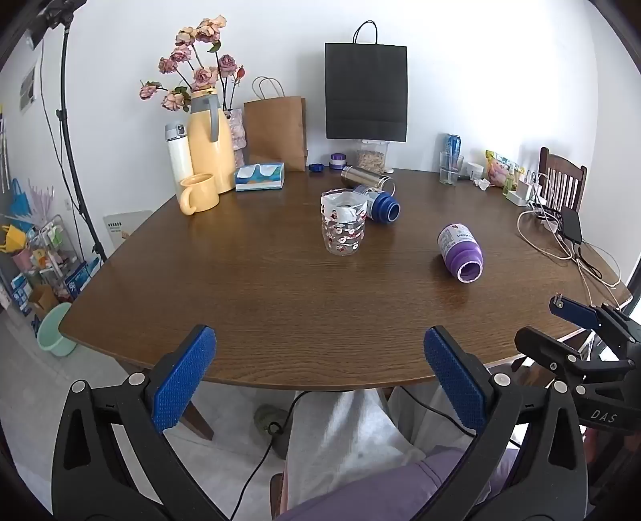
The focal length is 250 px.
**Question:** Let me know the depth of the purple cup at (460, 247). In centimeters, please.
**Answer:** 32.1

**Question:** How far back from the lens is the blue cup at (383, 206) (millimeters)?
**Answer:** 461

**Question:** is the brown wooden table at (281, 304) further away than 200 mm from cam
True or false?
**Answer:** True

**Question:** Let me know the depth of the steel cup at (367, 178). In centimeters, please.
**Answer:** 59.6

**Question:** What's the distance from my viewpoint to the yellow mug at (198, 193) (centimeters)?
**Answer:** 54.1

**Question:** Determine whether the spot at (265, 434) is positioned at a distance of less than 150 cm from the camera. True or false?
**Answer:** True

